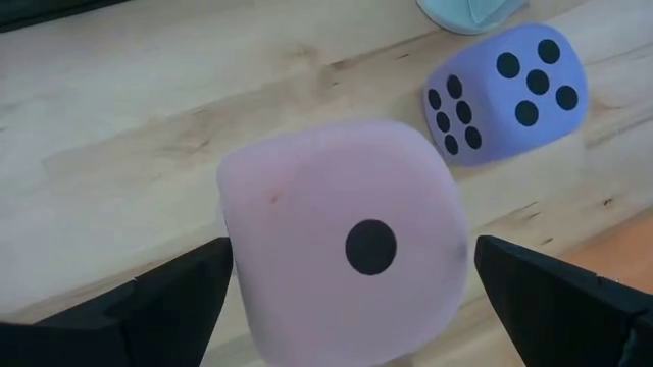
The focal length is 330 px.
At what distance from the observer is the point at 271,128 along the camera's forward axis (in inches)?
10.33

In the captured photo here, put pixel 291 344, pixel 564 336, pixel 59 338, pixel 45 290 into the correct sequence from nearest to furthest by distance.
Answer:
pixel 59 338
pixel 564 336
pixel 291 344
pixel 45 290

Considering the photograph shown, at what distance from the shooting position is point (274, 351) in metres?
0.112

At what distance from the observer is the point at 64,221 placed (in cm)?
23.5

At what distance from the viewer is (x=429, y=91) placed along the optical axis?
0.862 feet

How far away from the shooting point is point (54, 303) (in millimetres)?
231

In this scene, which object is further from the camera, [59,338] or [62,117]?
[62,117]

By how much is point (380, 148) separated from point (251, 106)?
0.583 feet

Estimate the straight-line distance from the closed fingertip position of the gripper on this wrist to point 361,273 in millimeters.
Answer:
10

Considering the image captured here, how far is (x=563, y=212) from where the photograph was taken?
0.302 metres

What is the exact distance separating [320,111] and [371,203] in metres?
0.176

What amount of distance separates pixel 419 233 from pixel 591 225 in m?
0.291

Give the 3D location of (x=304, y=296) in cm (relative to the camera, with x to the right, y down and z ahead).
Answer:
(-0.8, 3.6, 10.9)

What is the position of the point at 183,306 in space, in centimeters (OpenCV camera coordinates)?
(-3.3, 2.7, 7.5)

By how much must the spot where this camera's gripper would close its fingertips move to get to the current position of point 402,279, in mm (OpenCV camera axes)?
(15, 12, 2)

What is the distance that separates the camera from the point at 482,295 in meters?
0.284

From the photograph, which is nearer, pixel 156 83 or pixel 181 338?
pixel 181 338

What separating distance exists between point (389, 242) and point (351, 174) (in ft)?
0.084

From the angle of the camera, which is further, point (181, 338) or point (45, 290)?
point (45, 290)

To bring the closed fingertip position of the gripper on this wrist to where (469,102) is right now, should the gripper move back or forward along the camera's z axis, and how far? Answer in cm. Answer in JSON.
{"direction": "forward", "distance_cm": 11.2}

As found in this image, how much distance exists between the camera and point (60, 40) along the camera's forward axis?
23.9cm

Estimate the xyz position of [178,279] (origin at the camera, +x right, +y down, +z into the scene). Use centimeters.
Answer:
(-3.3, 2.1, 7.3)

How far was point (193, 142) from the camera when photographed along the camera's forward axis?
0.827 feet

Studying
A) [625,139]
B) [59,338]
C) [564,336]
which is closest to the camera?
[59,338]

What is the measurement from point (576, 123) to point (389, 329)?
201 millimetres

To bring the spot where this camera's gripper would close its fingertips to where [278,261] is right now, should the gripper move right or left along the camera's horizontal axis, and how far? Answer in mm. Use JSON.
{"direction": "left", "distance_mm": 26}

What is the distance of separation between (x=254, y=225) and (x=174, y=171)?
0.173m
